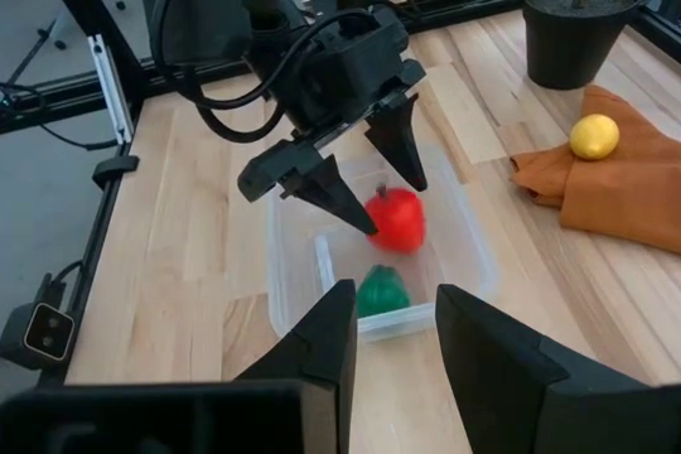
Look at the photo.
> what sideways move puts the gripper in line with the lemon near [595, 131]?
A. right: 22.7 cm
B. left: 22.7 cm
A.
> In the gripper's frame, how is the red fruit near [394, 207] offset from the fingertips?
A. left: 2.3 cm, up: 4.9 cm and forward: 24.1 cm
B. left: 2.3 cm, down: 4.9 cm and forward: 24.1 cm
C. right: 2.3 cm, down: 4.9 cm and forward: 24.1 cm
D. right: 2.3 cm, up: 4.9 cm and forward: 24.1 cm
C.
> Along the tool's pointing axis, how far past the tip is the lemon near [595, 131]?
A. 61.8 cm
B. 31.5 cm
B.
